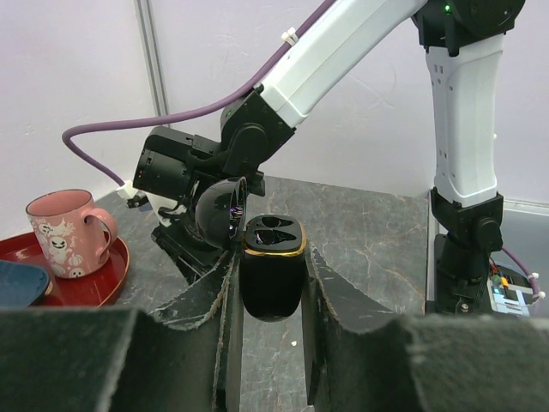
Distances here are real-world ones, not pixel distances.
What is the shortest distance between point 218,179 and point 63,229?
279 mm

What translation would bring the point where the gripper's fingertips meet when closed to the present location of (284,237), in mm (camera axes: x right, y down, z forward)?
(3, -7, -24)

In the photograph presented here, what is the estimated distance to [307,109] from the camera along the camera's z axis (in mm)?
329

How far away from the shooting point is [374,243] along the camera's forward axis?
0.601 metres

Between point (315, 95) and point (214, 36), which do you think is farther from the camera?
point (214, 36)

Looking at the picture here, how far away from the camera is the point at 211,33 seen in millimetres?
803

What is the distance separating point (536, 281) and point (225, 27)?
792 mm

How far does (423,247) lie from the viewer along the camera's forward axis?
58.5 centimetres

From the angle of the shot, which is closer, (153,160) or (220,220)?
(220,220)

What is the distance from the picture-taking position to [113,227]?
0.494 meters

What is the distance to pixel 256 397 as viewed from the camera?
14.03 inches

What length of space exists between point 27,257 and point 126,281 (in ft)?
0.691

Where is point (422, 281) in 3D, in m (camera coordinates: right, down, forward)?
(0.218, 0.114, 0.509)

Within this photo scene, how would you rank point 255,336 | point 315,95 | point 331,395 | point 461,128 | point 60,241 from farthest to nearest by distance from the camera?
point 60,241 > point 255,336 > point 461,128 > point 315,95 > point 331,395

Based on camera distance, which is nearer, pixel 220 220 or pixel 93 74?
pixel 220 220

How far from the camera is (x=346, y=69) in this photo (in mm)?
322

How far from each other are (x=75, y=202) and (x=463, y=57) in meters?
0.550

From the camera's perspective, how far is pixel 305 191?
2.582ft

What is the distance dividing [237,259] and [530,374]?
9.7 cm

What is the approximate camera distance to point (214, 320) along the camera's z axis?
0.069 m

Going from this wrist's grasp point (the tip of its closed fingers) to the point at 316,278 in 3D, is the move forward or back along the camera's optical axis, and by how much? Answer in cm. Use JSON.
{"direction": "back", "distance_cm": 4.8}

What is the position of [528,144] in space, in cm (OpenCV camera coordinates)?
(49.7, -12.5, 66.2)

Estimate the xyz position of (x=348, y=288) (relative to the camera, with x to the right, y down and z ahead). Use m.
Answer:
(0.019, 0.023, 0.094)

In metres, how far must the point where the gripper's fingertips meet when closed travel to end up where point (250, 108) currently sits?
0.204

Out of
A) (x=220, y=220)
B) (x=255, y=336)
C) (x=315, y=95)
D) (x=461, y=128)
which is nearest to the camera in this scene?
(x=220, y=220)

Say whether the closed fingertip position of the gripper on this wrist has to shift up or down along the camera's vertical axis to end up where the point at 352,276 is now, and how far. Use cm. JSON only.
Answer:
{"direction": "down", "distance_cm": 9.0}

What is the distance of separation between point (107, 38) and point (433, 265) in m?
0.835
